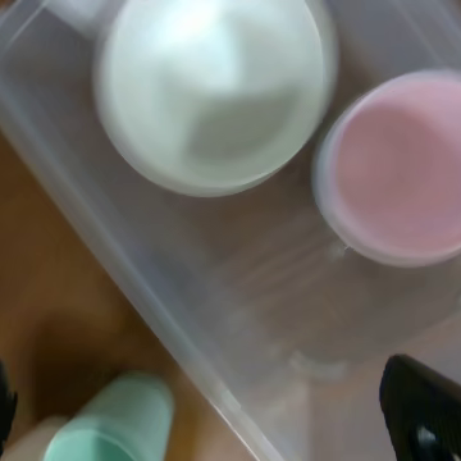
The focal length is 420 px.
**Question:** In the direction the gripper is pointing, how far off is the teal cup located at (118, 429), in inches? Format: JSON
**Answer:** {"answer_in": 4.1}

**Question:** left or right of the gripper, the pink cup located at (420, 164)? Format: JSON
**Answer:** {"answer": "right"}

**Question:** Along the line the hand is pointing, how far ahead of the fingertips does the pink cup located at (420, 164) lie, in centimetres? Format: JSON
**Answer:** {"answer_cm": 11.6}

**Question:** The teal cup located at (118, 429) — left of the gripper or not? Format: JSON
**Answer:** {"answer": true}

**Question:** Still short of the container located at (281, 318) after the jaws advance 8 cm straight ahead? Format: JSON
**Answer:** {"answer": true}

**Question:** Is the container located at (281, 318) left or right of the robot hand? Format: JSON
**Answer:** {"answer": "right"}

